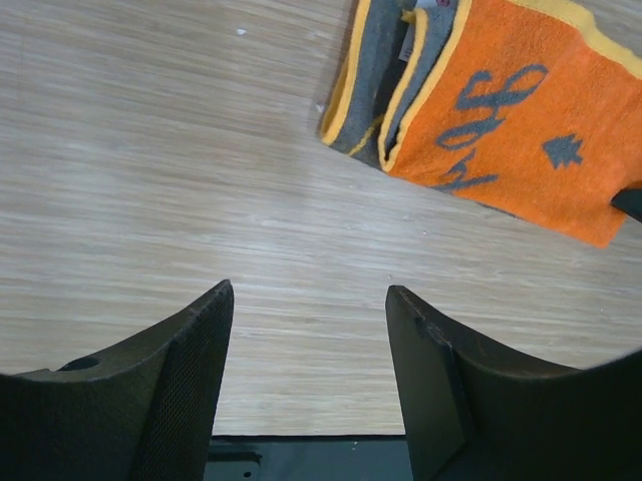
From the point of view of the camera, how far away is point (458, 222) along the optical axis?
299 mm

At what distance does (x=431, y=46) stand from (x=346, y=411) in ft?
0.946

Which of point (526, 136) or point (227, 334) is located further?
point (526, 136)

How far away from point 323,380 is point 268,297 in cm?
9.2

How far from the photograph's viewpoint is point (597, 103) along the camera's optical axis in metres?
0.278

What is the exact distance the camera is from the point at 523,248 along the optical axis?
1.051 ft

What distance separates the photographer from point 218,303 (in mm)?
123

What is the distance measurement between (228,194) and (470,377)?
0.697ft

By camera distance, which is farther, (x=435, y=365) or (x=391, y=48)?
(x=391, y=48)

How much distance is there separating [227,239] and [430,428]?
20.0cm

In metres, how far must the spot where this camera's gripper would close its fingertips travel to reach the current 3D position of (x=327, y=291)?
0.148

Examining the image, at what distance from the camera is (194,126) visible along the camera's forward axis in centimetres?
23.7

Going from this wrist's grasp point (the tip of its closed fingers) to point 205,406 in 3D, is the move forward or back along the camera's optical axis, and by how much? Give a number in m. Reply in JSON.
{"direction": "back", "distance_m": 0.042}

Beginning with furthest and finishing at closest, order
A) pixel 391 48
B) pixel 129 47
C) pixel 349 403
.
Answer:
1. pixel 349 403
2. pixel 391 48
3. pixel 129 47

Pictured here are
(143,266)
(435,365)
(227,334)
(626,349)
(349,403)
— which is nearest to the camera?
(435,365)

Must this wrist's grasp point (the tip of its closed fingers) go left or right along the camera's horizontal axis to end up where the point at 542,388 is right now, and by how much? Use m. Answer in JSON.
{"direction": "right", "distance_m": 0.031}

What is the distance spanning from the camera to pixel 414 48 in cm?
23.0

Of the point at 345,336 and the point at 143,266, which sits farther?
the point at 345,336

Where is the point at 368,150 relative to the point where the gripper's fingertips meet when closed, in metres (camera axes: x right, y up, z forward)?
(0.034, 0.078, 0.109)

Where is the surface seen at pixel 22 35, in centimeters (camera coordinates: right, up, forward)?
(-15.7, 10.9, 20.4)

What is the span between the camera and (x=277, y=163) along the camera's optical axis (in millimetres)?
256

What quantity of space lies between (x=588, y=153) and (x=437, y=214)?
0.123 metres

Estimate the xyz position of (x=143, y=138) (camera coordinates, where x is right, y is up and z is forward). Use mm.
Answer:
(-106, 62, 234)

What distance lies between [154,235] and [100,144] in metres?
0.063

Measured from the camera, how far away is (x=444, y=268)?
1.020ft

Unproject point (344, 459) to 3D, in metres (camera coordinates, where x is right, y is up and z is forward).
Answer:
(0.021, -0.199, 0.359)

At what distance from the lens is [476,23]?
231 mm
